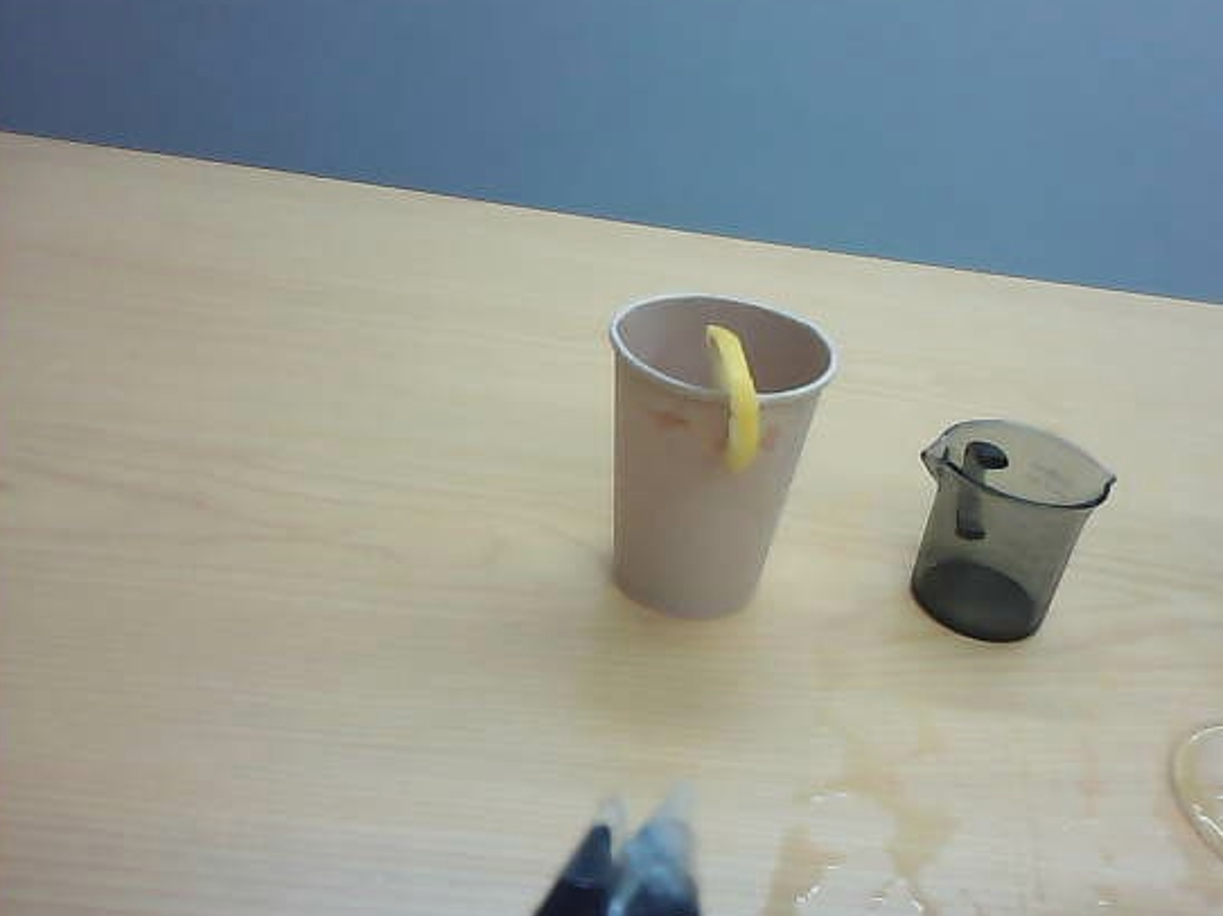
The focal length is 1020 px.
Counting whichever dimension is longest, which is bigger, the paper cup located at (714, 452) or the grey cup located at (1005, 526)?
The paper cup.
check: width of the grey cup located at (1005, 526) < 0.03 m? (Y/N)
N.
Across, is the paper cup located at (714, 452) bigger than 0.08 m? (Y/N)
N.
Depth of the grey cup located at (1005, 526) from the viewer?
0.339 m.
